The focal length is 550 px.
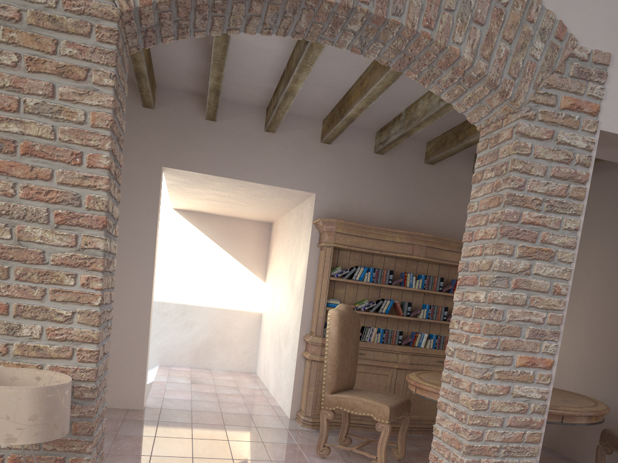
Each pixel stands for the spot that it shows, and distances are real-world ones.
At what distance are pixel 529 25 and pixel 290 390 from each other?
12.6ft

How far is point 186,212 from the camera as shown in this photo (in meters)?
8.15

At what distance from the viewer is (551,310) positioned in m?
2.74

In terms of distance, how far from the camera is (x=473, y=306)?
2.82m

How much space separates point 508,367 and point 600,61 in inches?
59.6

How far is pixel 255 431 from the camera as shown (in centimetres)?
464

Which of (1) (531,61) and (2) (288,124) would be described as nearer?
(1) (531,61)

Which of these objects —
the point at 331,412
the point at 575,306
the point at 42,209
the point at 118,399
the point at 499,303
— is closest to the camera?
the point at 42,209

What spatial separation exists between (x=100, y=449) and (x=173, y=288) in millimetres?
5648

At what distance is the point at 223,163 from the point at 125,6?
2972 millimetres

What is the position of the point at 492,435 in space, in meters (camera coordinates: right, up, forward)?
(0.94, -1.01, 2.61)

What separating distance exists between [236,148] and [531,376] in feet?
11.8

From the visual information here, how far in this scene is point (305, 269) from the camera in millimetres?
5530

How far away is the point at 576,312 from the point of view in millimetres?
5382

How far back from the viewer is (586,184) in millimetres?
2828

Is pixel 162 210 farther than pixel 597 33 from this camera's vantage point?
Yes

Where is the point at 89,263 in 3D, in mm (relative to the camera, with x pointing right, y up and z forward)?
(-891, -133, 2294)

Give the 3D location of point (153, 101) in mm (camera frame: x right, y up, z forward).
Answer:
(-1318, 1062, 5168)

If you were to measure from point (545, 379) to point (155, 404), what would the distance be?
12.8ft

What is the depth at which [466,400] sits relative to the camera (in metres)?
2.67

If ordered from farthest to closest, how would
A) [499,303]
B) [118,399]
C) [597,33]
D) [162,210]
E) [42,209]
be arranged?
[162,210] > [118,399] > [597,33] > [499,303] > [42,209]

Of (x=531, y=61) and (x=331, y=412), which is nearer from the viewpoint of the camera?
(x=531, y=61)

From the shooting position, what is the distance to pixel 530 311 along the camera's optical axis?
2.70 meters
